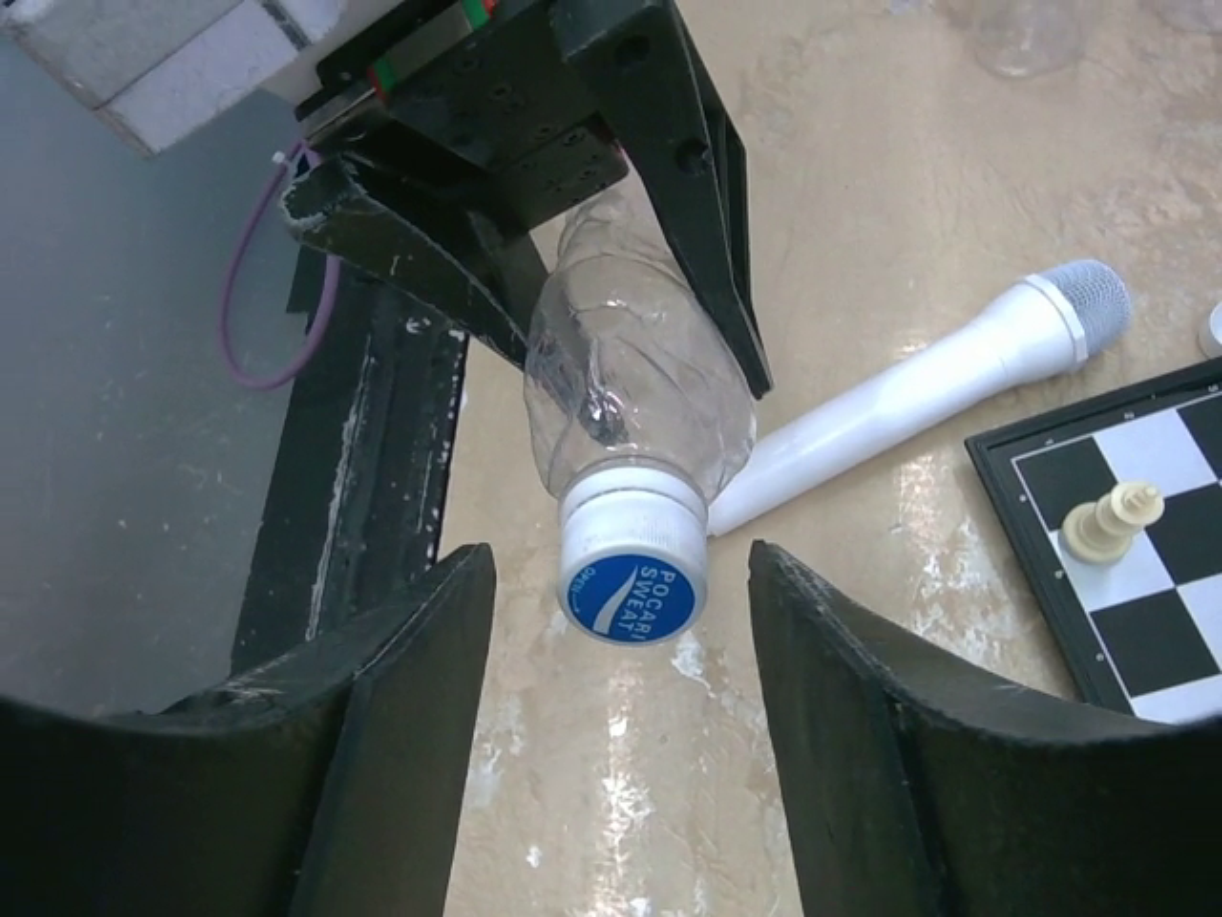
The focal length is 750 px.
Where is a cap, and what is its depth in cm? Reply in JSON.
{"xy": [634, 543], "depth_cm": 13.8}
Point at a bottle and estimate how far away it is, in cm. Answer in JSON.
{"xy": [638, 396], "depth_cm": 16.7}
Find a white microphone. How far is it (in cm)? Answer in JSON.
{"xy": [1058, 316], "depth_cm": 32.1}
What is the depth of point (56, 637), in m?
0.44
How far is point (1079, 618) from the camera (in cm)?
30.6
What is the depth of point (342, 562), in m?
0.41
